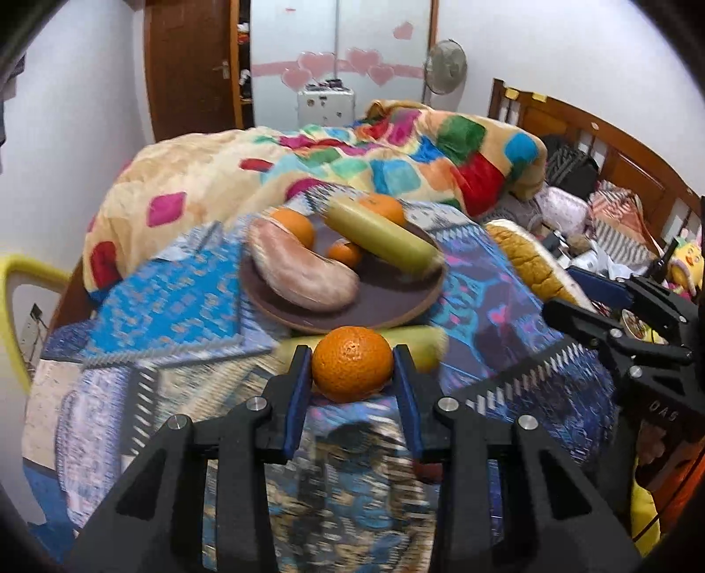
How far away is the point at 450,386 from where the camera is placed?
176 millimetres

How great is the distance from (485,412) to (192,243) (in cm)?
44.4

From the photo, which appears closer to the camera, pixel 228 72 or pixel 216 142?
pixel 216 142

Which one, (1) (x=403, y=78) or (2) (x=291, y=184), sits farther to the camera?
(1) (x=403, y=78)

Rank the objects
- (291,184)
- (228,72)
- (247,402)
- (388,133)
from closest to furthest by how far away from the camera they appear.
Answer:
(247,402) → (291,184) → (388,133) → (228,72)

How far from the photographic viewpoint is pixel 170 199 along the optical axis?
0.45 meters

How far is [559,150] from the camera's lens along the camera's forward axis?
798mm

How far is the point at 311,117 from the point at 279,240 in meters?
1.60

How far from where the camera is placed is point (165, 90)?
149.8cm

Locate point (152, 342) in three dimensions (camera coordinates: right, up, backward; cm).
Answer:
(-18.7, -5.4, -19.7)

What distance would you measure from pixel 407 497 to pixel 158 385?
0.20m

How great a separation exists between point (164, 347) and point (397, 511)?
0.22 metres

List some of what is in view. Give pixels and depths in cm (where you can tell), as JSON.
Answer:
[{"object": "colourful checked blanket", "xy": [335, 163], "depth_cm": 59.6}, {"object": "wooden headboard", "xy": [617, 146]}, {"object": "yellow-green stalk", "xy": [379, 240], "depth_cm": 22.7}, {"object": "orange mandarin", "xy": [353, 364], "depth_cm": 10.4}, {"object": "peeled pomelo wedge", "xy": [300, 273], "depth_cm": 20.5}, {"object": "brown plate", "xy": [379, 304], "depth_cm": 22.8}]

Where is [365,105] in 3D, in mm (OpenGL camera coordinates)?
(92, 1368, -1747)

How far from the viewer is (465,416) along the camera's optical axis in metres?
0.07

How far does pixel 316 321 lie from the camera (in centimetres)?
20.7

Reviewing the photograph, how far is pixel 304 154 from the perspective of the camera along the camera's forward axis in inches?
27.22

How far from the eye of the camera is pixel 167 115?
1.67 metres
